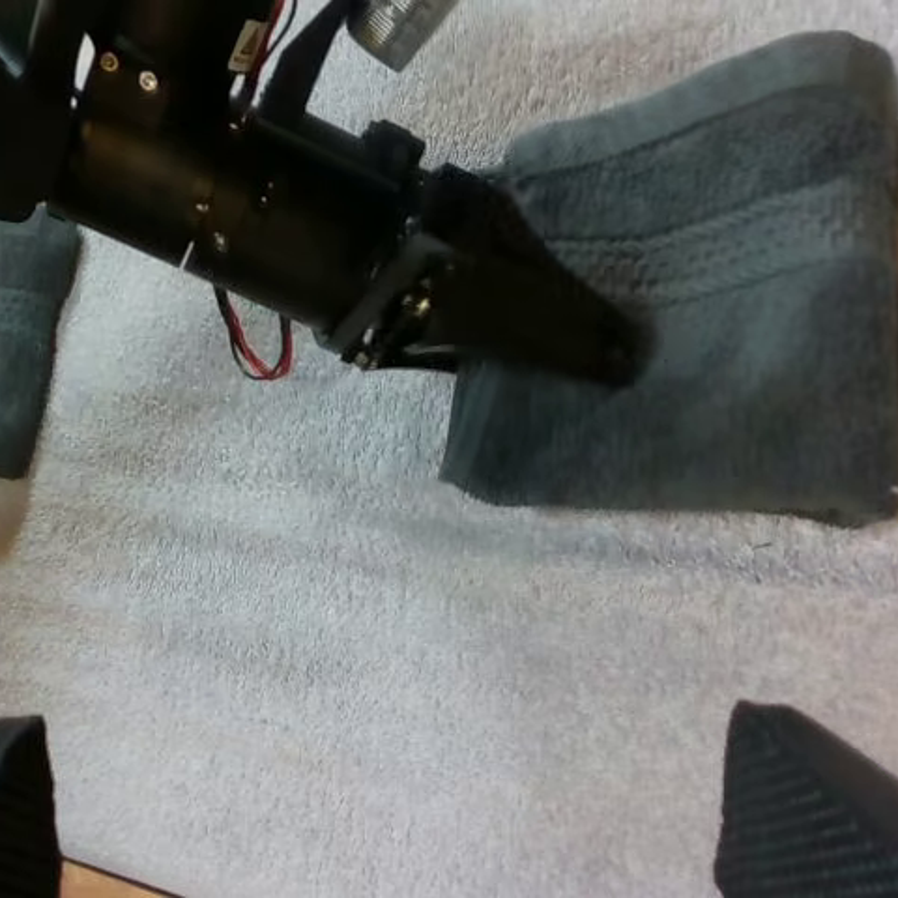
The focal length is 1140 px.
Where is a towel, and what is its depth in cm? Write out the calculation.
Location: (723, 204)
Edge pixels: (670, 508), (696, 75)
Apparent size = √((696 − 670)² + (508 − 75)²) = 434 px
True size ≈ 15.7 cm
Depth = focal length × true size / apparent size = 1140 × 15.7 / 434 = 41.2 cm
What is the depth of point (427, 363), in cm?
40.0
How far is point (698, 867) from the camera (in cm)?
35.5
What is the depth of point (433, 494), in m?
0.44
